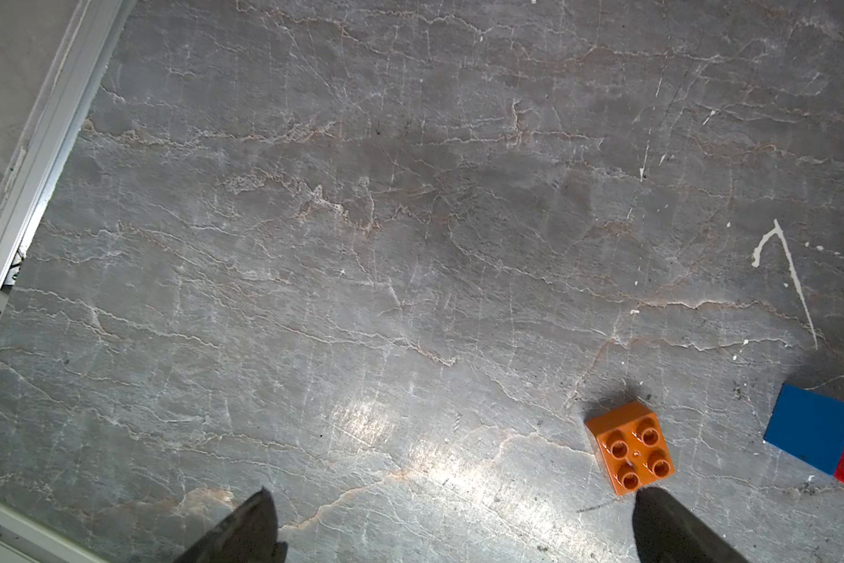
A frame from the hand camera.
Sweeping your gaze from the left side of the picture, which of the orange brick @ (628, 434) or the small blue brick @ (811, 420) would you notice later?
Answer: the small blue brick
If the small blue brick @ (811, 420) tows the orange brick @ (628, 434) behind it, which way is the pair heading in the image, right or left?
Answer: right
